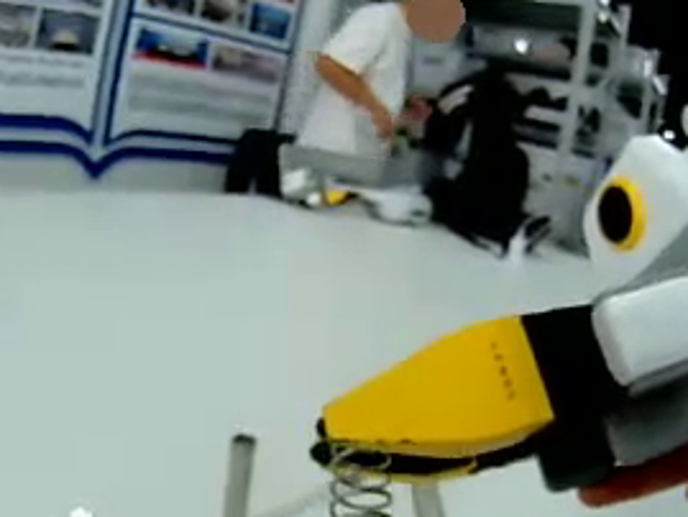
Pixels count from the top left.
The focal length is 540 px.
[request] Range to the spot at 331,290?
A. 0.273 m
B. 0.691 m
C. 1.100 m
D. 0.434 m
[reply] B
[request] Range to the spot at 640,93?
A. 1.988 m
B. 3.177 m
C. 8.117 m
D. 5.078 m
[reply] B
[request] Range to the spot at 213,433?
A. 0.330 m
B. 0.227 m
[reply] A
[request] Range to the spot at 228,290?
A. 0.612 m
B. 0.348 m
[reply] A
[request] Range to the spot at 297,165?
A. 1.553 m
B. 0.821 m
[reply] A
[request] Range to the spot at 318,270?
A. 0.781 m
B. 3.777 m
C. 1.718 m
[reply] A
